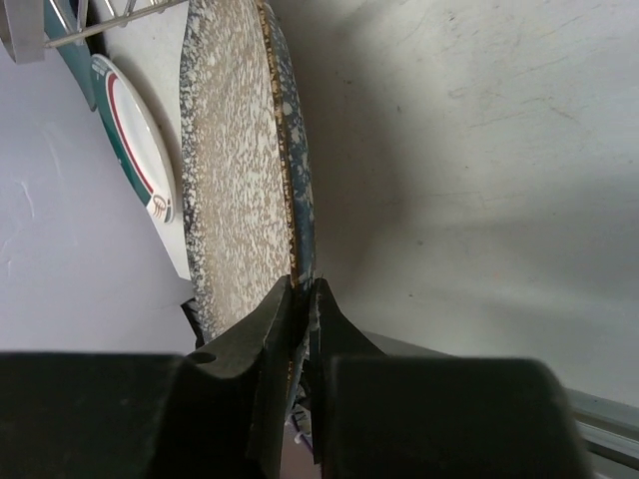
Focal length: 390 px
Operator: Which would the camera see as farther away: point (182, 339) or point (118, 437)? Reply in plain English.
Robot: Point (182, 339) is more distant.
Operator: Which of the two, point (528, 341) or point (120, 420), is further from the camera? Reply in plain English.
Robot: Probably point (528, 341).
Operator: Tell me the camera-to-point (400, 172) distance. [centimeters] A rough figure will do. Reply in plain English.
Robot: It's about 19 cm away.
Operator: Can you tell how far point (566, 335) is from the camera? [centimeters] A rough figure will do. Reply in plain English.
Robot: It's about 16 cm away.
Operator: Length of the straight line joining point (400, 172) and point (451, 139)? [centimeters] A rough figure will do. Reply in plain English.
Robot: About 3 cm apart.
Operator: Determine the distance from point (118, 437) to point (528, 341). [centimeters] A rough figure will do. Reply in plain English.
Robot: Somewhere around 18 cm.
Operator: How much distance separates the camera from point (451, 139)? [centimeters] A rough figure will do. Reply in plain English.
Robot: 16 cm, roughly.
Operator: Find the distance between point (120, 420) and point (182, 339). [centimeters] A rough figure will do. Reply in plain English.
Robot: Best guess: 76 cm.
